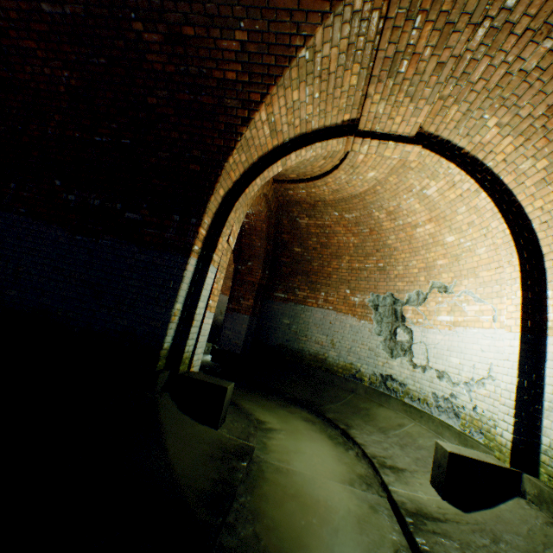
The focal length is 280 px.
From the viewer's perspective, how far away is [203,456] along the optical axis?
2908mm

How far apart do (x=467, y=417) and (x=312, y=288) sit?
478cm

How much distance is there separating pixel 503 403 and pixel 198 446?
3742 millimetres

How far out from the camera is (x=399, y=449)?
442 cm

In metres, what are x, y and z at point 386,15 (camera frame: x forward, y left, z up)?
(2.63, -1.05, 2.48)

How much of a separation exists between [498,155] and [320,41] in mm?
2637

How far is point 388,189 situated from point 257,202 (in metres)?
2.74

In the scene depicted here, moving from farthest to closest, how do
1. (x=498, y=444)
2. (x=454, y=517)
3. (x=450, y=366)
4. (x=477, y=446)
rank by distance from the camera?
1. (x=450, y=366)
2. (x=477, y=446)
3. (x=498, y=444)
4. (x=454, y=517)

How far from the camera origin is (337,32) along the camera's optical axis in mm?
2871

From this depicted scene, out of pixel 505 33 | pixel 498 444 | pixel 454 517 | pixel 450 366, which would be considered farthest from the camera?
pixel 450 366

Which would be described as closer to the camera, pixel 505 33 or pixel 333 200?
pixel 505 33

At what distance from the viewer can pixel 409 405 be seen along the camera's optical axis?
5.51 m

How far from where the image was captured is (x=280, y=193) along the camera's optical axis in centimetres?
682

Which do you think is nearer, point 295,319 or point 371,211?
point 371,211

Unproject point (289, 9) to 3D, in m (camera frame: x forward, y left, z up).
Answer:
(2.75, -0.13, 2.65)

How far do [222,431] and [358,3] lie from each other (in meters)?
4.95

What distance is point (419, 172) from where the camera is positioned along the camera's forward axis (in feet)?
15.6

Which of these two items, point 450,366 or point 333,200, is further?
point 333,200

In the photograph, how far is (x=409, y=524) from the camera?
8.72 feet

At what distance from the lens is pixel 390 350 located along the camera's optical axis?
21.1 ft

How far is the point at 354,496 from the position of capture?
3.14 meters

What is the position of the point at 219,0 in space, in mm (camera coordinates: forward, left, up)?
(2828, 588, 2824)

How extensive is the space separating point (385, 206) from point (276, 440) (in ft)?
16.4
